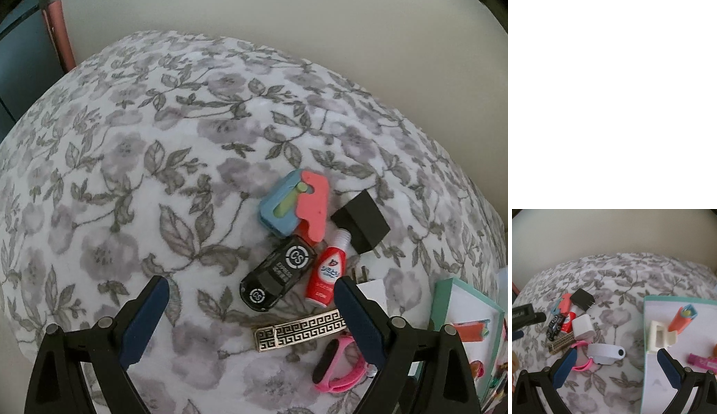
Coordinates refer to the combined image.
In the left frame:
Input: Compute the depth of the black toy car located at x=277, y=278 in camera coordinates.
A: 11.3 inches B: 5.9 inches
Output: B
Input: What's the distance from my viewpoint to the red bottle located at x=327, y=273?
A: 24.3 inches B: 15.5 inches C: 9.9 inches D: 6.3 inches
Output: D
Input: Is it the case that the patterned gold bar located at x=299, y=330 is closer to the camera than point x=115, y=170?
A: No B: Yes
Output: B
